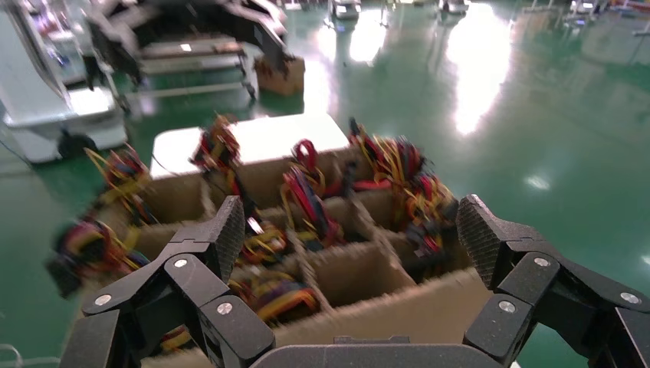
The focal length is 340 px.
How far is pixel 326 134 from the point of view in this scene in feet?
3.52

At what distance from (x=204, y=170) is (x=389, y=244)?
0.846 ft

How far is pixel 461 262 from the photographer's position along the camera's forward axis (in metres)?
0.39

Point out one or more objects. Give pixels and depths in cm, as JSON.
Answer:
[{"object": "crate", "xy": [398, 307], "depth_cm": 29.8}]

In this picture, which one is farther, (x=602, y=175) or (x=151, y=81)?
(x=151, y=81)

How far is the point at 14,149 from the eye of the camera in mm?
2242

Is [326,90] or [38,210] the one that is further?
[326,90]

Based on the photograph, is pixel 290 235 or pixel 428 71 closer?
pixel 290 235

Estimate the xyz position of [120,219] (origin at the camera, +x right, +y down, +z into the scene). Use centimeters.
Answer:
(-22.3, 3.4, 35.6)

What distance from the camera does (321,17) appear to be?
550.9cm

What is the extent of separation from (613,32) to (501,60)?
2.79 m

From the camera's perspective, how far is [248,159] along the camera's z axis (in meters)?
0.95

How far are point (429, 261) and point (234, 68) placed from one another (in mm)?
3582

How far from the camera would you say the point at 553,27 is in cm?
541.2

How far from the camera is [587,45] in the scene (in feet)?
15.52

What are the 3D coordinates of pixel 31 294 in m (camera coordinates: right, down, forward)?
(-1.277, 0.462, 1.428)

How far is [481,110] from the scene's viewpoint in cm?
305.8

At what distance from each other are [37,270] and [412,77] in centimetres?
347.9
